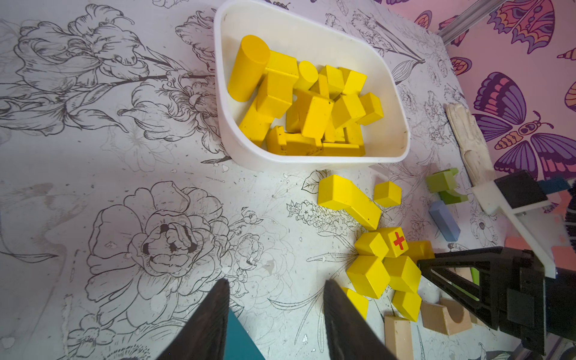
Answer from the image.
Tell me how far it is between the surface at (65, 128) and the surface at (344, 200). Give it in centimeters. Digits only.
26.5

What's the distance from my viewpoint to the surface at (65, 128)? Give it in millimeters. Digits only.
164

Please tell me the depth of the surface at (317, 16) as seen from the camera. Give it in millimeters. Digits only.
358

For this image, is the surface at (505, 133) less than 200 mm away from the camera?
No.

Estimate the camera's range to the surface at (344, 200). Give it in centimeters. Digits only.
23.1

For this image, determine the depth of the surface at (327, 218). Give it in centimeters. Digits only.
25.1

